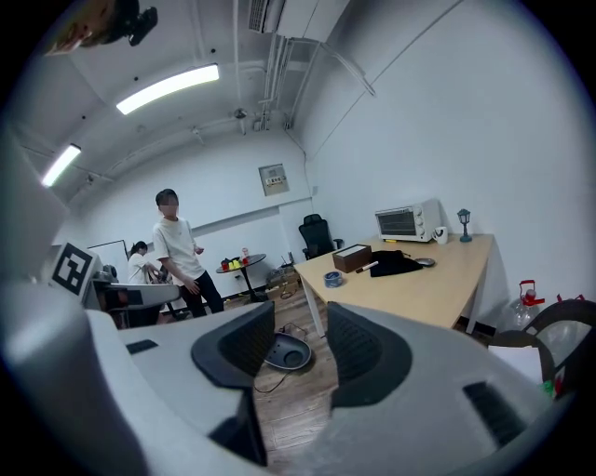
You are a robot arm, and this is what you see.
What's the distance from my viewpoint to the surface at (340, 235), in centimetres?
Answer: Looking through the camera, the surface at (340, 235) is about 215.8 cm away.
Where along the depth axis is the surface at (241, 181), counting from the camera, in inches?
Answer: The distance between the lens and the surface at (241, 181) is 89.3 in.
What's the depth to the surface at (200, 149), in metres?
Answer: The surface at (200, 149) lies at roughly 2.036 m from the camera.
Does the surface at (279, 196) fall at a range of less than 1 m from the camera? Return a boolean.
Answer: false
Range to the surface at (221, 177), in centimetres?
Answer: Relative to the camera, the surface at (221, 177) sits at a depth of 217.3 cm.
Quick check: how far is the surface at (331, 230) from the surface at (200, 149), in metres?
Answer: The surface at (200, 149) lies at a distance from the surface at (331, 230) of about 2.811 m.
